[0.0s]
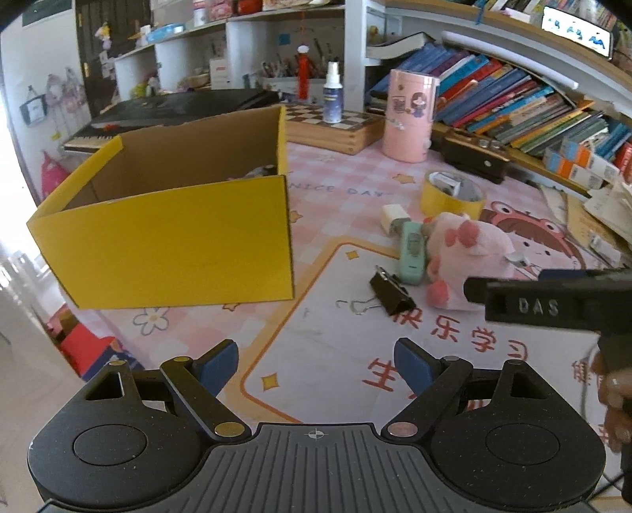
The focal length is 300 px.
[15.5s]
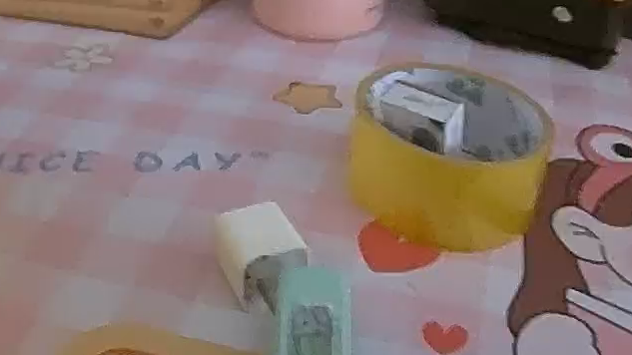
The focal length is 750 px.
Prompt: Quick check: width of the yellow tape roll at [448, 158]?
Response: 8.3 centimeters.

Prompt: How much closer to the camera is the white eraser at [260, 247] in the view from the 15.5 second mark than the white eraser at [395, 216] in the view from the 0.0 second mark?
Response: 5.1 centimeters.

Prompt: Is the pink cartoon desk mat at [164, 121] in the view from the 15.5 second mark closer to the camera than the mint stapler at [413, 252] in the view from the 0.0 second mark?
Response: No.

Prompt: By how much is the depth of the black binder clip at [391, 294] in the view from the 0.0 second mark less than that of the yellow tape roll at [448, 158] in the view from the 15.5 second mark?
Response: 5.0 centimeters.

